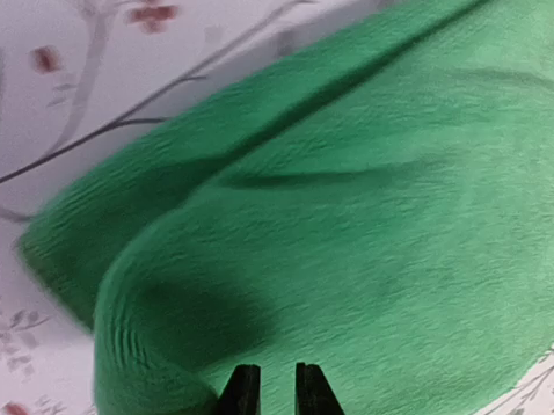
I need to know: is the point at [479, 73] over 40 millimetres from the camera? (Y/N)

Y

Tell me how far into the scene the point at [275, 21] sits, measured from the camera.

102 millimetres

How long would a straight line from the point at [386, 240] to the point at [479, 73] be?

57 millimetres

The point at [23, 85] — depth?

92 millimetres

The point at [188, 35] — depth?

98 millimetres

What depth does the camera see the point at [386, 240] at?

110 millimetres

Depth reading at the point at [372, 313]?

116 millimetres

